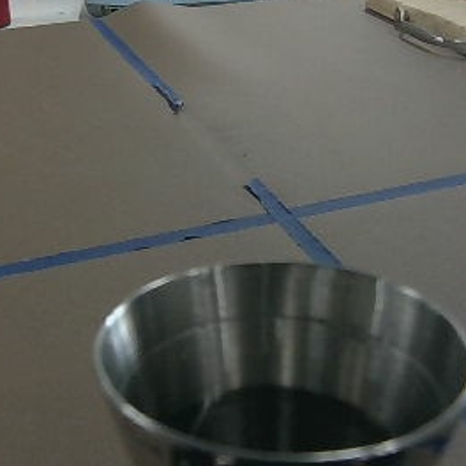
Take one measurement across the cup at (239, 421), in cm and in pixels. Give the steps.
Physical size ≈ 6.6 cm
Edges: (117, 421), (456, 421)
Apparent size = 456 - 117 = 339 px
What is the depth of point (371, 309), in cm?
19.1
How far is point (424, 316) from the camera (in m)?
0.18
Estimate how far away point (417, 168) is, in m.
0.44
